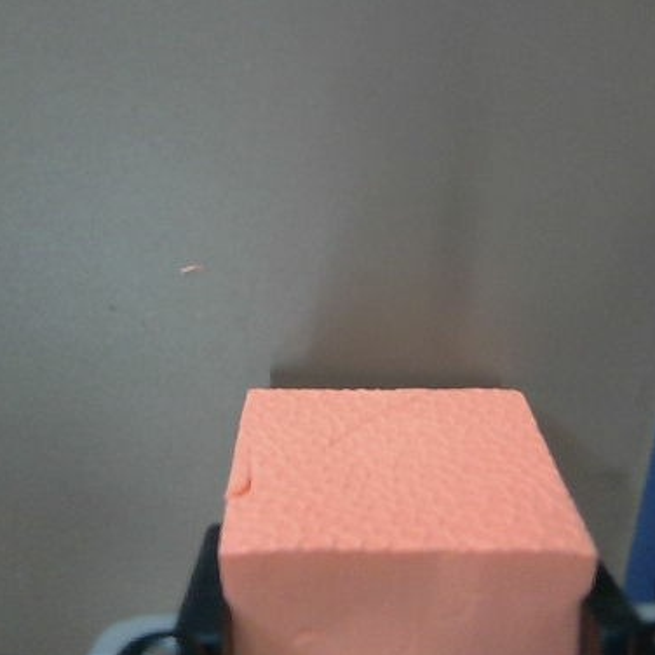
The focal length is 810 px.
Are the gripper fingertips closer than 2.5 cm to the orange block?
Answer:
no
